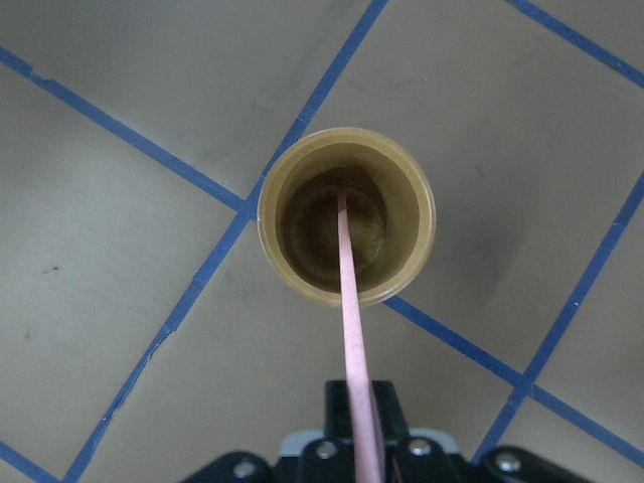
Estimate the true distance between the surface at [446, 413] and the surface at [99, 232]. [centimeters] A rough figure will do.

Around 28 cm

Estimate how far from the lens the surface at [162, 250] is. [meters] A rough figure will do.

Around 0.34 m

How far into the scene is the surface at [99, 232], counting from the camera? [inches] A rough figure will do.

Around 13 in

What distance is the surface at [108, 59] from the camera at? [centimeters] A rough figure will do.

Around 34 cm

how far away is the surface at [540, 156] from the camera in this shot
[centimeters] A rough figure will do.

Around 34 cm

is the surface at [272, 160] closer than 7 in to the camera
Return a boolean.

False

